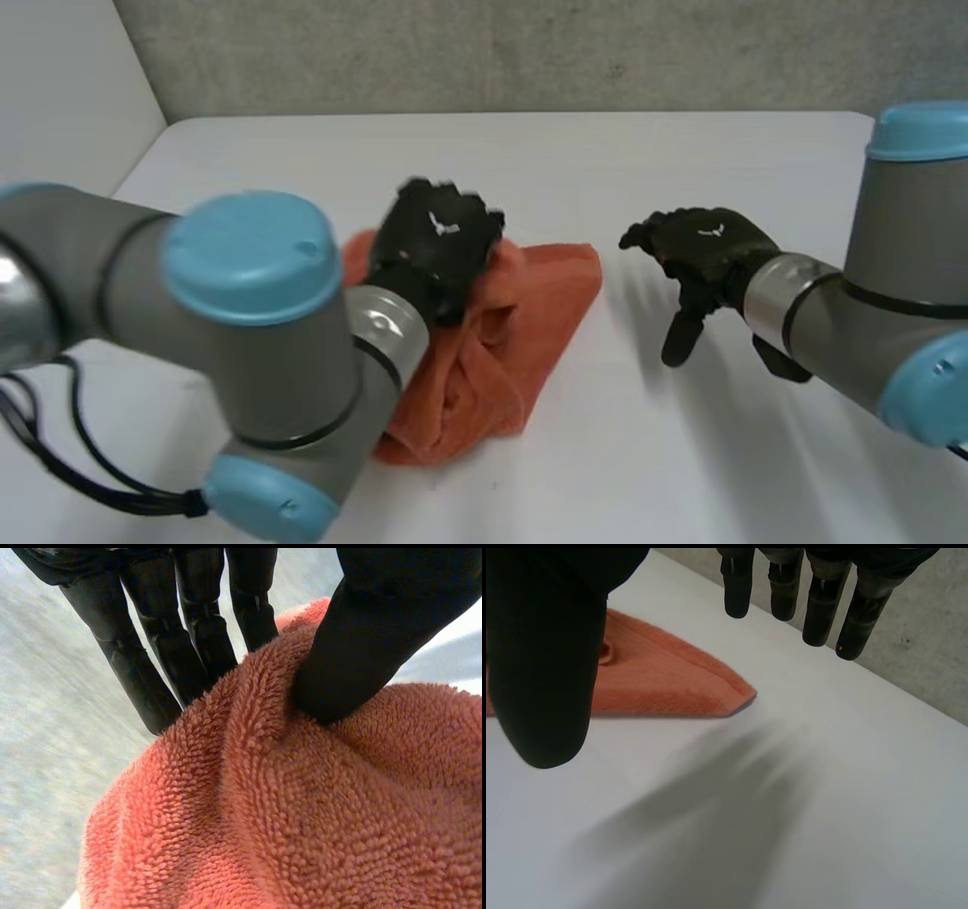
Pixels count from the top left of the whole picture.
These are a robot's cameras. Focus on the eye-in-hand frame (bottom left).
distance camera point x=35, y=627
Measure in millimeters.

Estimated at 546 millimeters.

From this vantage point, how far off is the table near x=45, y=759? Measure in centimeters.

The depth is 54.9 centimeters.

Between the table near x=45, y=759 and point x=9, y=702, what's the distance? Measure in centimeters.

roughly 11.8 centimeters

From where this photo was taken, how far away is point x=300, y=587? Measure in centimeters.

Point x=300, y=587 sits about 87.1 centimeters away.

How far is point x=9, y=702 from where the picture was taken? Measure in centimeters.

Looks like 52.5 centimeters.

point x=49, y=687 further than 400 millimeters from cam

yes

